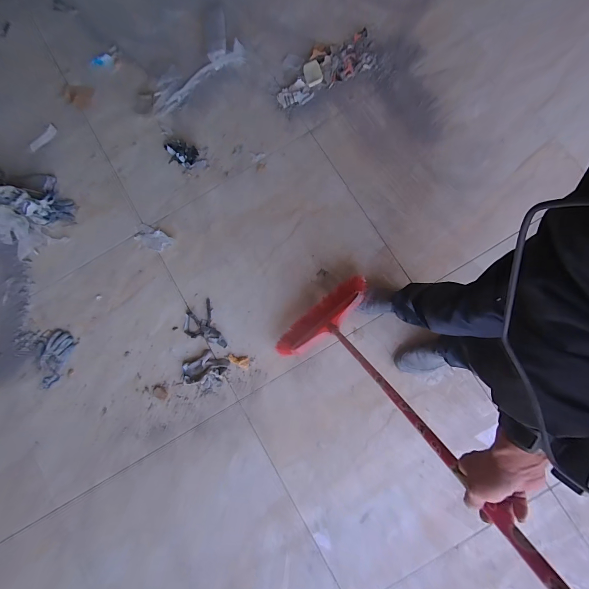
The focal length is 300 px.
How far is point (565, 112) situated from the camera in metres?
1.089

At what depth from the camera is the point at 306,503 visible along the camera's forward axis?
1036 mm

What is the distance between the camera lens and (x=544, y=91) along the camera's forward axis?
1130mm

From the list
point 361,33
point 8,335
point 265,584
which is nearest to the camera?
point 265,584

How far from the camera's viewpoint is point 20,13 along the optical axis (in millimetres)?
1169

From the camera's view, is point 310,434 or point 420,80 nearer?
point 310,434

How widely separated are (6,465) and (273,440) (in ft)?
2.910

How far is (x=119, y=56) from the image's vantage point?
1.177 m

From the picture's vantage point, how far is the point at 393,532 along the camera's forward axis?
3.299 ft

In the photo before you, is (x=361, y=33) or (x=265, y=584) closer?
(x=265, y=584)

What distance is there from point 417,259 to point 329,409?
0.630m

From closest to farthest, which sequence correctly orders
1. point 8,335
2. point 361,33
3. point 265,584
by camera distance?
point 265,584 → point 8,335 → point 361,33

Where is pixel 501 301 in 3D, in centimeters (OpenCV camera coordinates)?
(35.2, 1.1, 51.4)

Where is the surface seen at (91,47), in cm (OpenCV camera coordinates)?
(-78.3, -95.3, 116.8)

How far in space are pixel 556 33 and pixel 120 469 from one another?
2250mm

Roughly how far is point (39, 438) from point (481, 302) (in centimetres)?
137.9

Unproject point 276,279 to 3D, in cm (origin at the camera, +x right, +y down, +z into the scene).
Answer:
(-6.9, -5.8, 115.9)

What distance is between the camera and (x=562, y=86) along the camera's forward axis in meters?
1.120

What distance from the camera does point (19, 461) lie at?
1011 millimetres

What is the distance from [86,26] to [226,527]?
190.2cm

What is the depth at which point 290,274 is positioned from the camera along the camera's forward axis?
115.5cm

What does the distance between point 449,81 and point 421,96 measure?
0.115 meters

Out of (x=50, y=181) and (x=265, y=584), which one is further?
(x=50, y=181)
